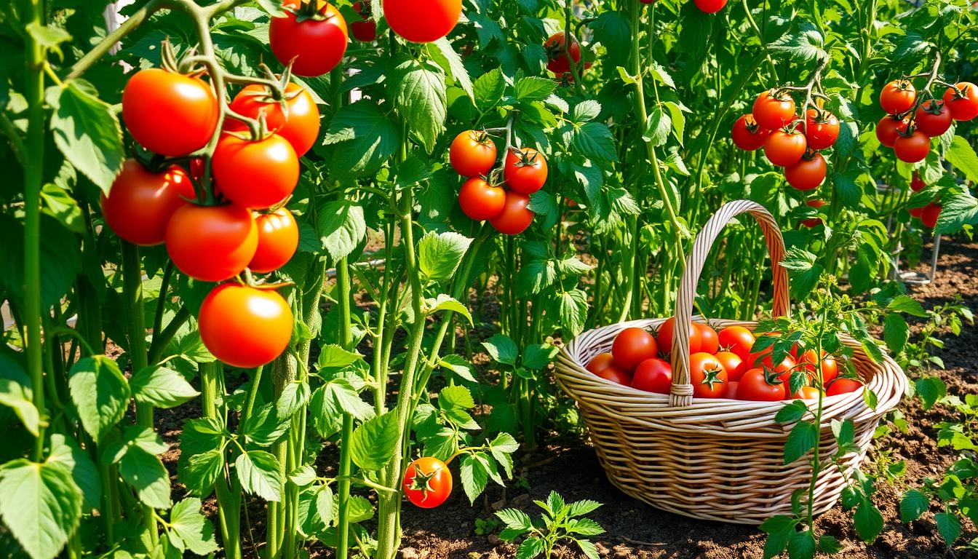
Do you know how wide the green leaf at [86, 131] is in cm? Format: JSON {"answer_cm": 4.9}
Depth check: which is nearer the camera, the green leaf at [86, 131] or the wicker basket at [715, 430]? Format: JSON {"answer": "green leaf"}
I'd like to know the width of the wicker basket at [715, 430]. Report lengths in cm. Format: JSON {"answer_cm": 38.9}
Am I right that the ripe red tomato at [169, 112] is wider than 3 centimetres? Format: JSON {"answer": true}
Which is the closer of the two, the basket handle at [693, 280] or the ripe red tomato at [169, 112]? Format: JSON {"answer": "ripe red tomato"}
